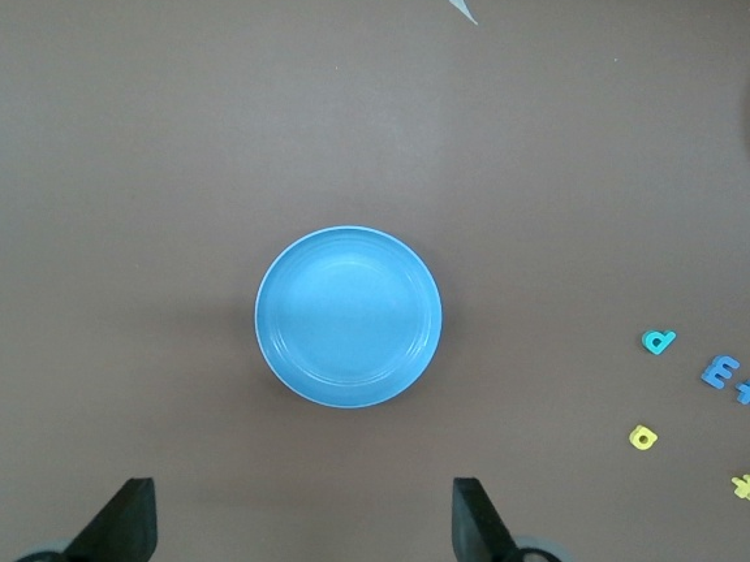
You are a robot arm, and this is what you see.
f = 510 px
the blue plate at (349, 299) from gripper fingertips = 39.0 centimeters
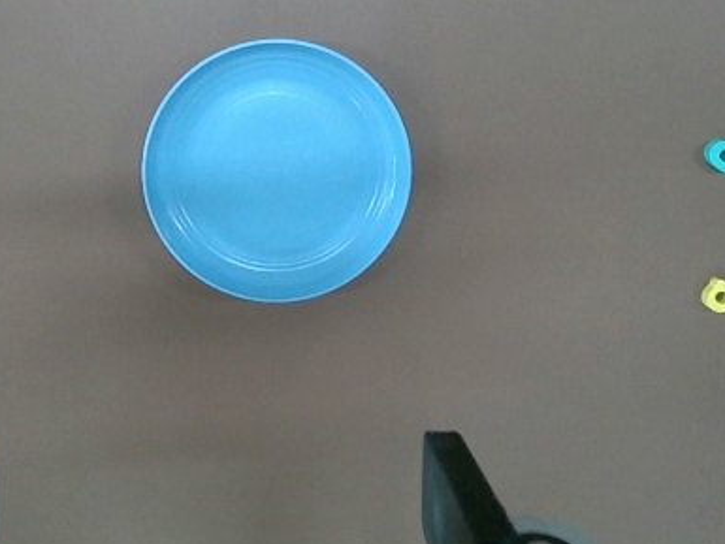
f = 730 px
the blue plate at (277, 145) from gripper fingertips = 39.6 centimeters
